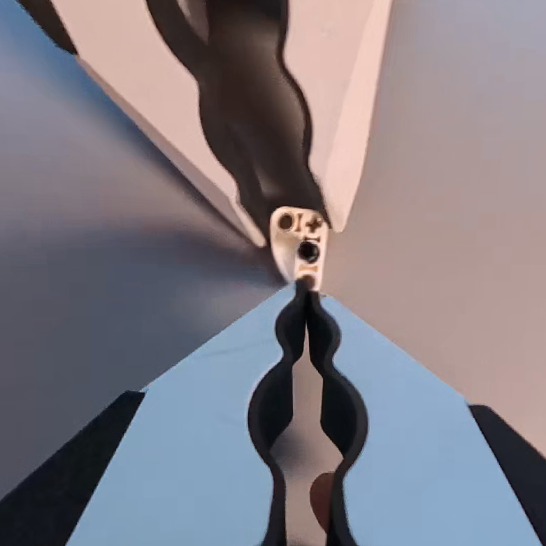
| true distance the surface at column 240, row 357 to the surface at column 506, row 110 | 11.0 centimeters |
| the surface at column 418, row 159 camera distance | 16.4 centimeters |
| the surface at column 240, row 357 depth from viewpoint | 10.5 centimeters |
| farther target (the surface at column 191, row 456, the surface at column 506, row 110) | The surface at column 506, row 110 |
